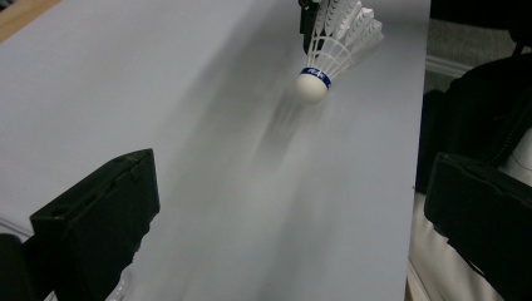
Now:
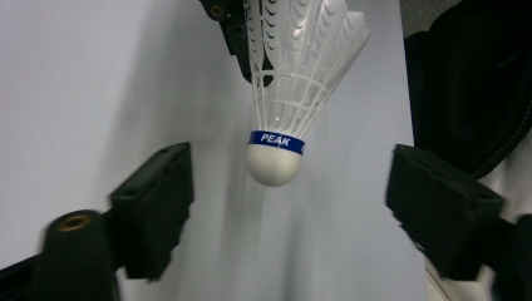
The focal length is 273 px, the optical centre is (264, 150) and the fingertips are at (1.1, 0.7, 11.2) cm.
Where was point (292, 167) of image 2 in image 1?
[321, 92]
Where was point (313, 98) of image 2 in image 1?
[342, 59]
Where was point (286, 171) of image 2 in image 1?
[317, 93]
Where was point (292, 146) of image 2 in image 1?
[324, 80]
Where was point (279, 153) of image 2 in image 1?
[316, 80]
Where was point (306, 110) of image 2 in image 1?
[337, 65]
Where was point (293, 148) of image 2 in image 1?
[324, 81]
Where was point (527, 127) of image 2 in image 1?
[512, 146]
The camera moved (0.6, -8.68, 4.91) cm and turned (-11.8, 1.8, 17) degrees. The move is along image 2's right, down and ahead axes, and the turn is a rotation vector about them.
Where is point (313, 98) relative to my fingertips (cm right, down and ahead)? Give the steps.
In image 1: (342, 59)
Lens distortion: small
Without the rotation = (342, 59) rotated by (11.8, -1.8, -17) degrees = (299, -28)
Parallax in y = -28 − 98 = -126 px
Pixels from centre = -28 − 150 = -178 px
Depth = (focal length × move down − pixels from centre × move ahead) ÷ parallax = (273 × (-8.68) − (-178) × 4.91) ÷ (-126) = (-2369.64 − (-873.98)) ÷ (-126) = -1495.66 ÷ (-126) = 11.9 cm
Right of the camera = (x − centre x) × depth ÷ focal length = (313 − 264) × 11.9 ÷ 273 = 2.1 cm
Down from the camera = (y − centre y) × depth ÷ focal length = (98 − 150) × 11.9 ÷ 273 = -2.3 cm
Offset = (right, down, depth) − fingertips = (2.1, -2.3, 11.9) − (1.1, 0.7, 11.2) = (1.0, -3.0, 0.7) cm
Is that point where the fingertips would close? no
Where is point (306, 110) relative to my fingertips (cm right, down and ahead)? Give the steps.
In image 1: (337, 65)
Lens distortion: small
Without the rotation = (337, 65) rotated by (11.8, -1.8, -17) degrees = (295, -19)
Parallax in y = -19 − 110 = -129 px
Pixels from centre = -19 − 150 = -169 px
Depth = (focal length × move down − pixels from centre × move ahead) ÷ parallax = (273 × (-8.68) − (-169) × 4.91) ÷ (-129) = (-2369.64 − (-829.79)) ÷ (-129) = -1539.85 ÷ (-129) = 11.9 cm
Right of the camera = (x − centre x) × depth ÷ focal length = (306 − 264) × 11.9 ÷ 273 = 1.8 cm
Down from the camera = (y − centre y) × depth ÷ focal length = (110 − 150) × 11.9 ÷ 273 = -1.7 cm
Offset = (right, down, depth) − fingertips = (1.8, -1.7, 11.9) − (1.1, 0.7, 11.2) = (0.7, -2.4, 0.7) cm
Is that point where the fingertips would close? no
